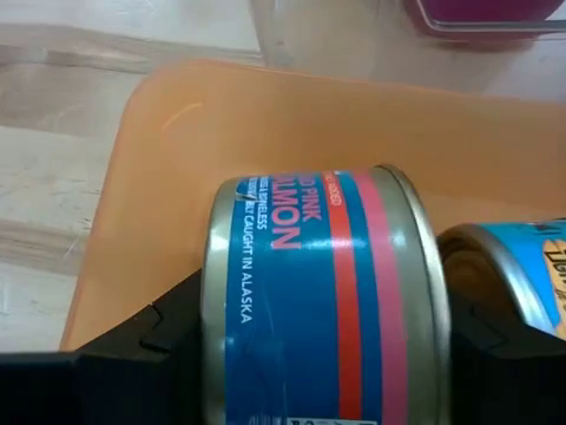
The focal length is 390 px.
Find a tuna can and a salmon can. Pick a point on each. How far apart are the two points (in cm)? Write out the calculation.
Tuna can: pixel (554, 272), depth ≈ 7.6 cm
Salmon can: pixel (327, 308), depth ≈ 6.4 cm
Gap in the image plane ≈ 4.7 cm
Depth gap = 7.6 − 6.4 = 1.2 cm
Straight-line distance = √(gap in the image plane² + depth gap²) = √(4.7² + 1.2²) = 4.9 cm
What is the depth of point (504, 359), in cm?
5.5
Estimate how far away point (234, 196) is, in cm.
8.1
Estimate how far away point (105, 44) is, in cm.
19.1
